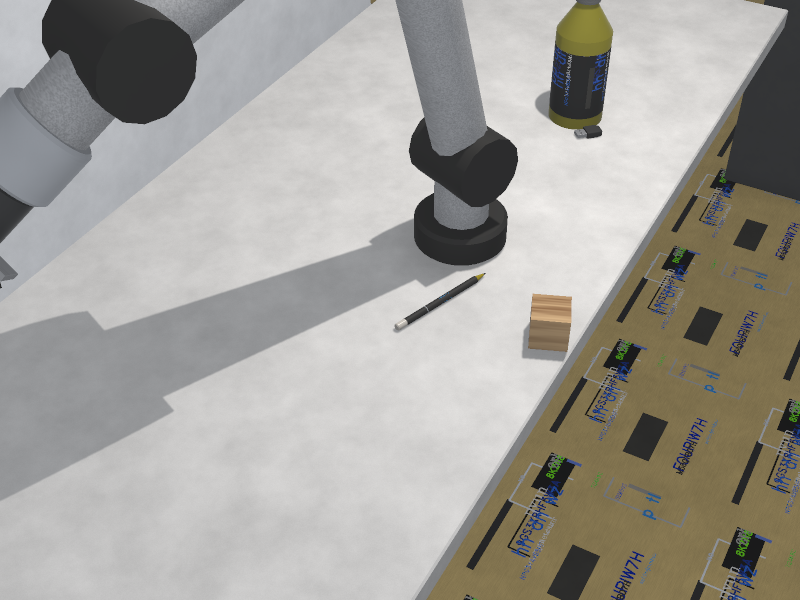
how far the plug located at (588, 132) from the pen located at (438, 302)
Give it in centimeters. 36
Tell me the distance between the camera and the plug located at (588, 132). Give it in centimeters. 135
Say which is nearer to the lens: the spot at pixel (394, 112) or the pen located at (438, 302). pen located at (438, 302)
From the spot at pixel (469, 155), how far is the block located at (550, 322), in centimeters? 18
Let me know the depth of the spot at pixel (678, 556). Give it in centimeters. 190
